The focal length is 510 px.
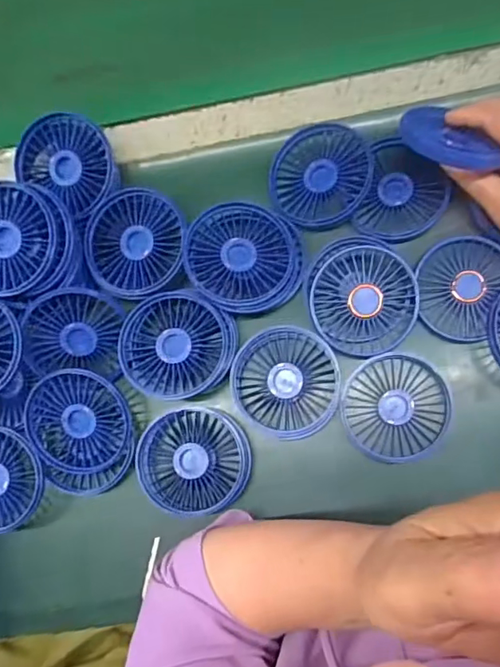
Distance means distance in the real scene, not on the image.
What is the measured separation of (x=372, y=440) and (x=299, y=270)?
6.08 inches

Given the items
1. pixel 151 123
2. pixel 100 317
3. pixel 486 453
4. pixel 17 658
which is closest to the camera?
pixel 486 453

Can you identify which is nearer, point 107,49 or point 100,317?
point 100,317

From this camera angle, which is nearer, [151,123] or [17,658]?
[151,123]

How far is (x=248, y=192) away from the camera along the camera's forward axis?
0.455 metres

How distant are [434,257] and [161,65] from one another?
0.330 meters

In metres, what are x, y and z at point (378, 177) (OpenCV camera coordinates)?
(0.110, -0.129, 0.435)

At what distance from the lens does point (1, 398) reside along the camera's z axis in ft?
1.496

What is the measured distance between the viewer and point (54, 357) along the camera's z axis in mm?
439

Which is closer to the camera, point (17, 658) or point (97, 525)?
point (97, 525)

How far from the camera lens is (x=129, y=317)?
1.411 feet

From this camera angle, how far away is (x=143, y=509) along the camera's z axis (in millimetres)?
435

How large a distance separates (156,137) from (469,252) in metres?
0.292

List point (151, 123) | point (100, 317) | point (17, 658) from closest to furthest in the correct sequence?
point (100, 317) < point (151, 123) < point (17, 658)

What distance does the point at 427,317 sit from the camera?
41.0cm

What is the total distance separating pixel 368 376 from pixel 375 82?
9.89 inches

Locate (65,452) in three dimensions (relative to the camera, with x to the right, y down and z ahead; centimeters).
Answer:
(-15.6, 10.4, 43.9)

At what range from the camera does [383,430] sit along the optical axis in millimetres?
410

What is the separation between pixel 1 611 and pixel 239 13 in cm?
58.7

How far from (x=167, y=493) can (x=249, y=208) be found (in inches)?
9.67

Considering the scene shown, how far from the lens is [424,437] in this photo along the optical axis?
400 millimetres

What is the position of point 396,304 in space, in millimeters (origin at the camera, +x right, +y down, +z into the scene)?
(122, -22, 411)

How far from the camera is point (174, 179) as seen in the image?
1.532 feet
